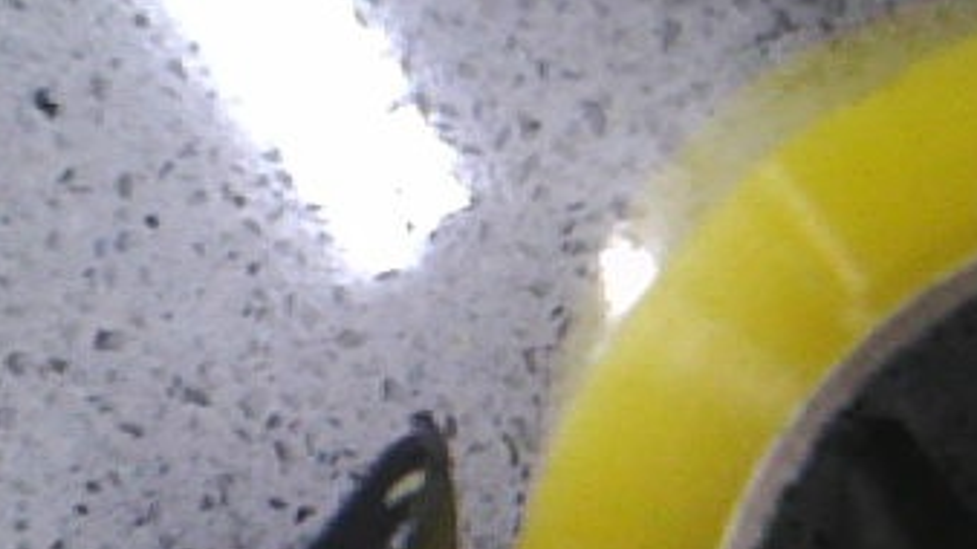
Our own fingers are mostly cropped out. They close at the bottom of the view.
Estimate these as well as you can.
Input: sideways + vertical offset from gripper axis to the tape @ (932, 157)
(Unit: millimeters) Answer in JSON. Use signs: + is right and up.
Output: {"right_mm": 21, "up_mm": 35}
